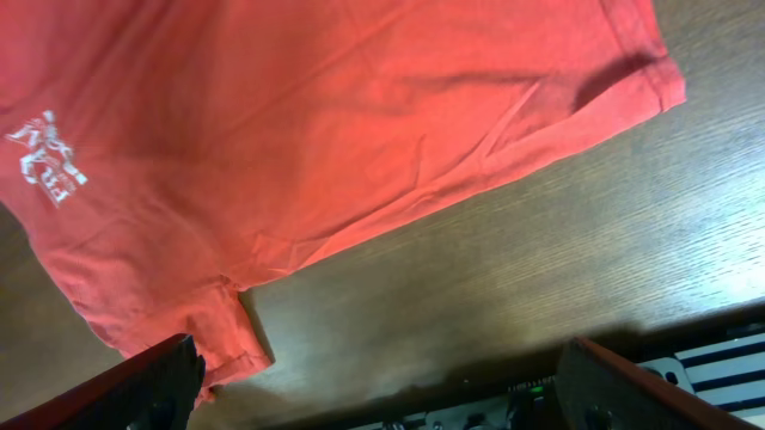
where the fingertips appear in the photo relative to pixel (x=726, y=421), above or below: above
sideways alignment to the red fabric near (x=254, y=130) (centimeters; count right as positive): -11.5
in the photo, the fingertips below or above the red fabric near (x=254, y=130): below
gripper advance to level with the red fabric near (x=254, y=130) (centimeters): 27.9
